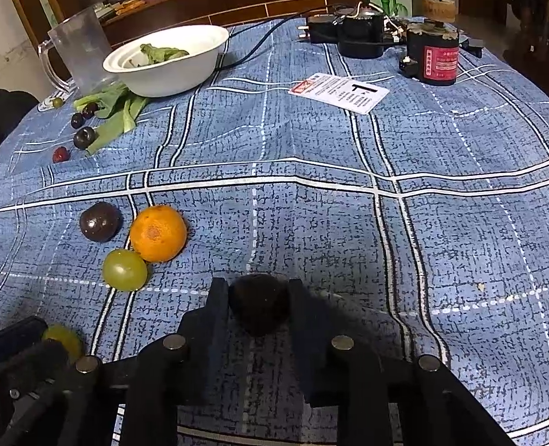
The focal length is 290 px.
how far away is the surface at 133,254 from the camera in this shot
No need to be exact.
15 centimeters
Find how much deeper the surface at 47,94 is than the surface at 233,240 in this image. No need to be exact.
100 centimeters
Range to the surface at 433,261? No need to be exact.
13 centimeters
